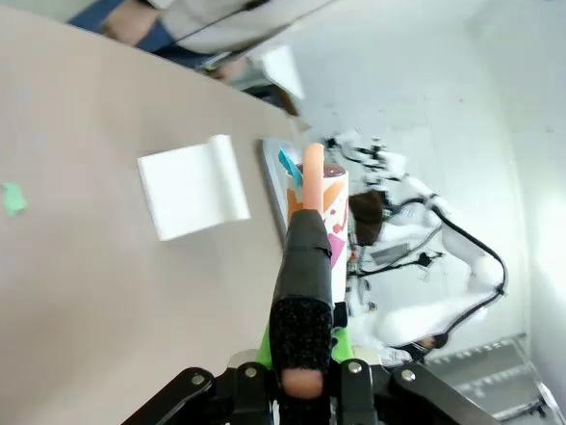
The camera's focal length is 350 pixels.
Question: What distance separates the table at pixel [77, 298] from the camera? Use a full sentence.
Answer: The z-distance from the camera to the table at pixel [77, 298] is 26.0cm.

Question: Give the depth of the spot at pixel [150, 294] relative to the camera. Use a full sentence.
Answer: Along the camera's viewing axis, the spot at pixel [150, 294] is 35.5cm out.

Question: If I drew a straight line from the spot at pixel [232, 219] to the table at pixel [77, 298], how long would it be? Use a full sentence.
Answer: The segment joining the spot at pixel [232, 219] and the table at pixel [77, 298] has a length of 21.0cm.

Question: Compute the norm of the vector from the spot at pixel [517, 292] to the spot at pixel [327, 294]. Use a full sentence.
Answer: The straight-line distance between the spot at pixel [517, 292] and the spot at pixel [327, 294] is 431.5cm.

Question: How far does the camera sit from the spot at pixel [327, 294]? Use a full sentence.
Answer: From the lens, the spot at pixel [327, 294] is about 10.4cm away.

